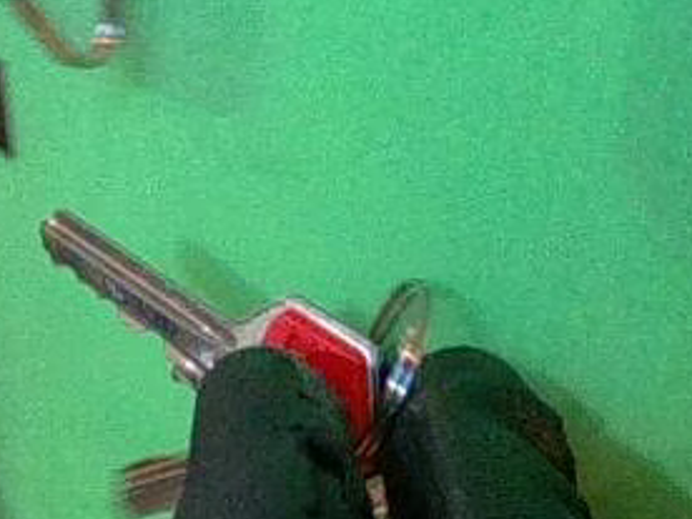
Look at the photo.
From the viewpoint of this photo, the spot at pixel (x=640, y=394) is 9.1 cm away.
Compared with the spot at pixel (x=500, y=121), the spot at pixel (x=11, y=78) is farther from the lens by 8.1 cm.
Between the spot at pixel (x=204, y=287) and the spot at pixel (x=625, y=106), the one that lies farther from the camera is the spot at pixel (x=204, y=287).
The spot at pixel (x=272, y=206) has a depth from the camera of 12.8 cm.
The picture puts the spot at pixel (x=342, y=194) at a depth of 11.7 cm.
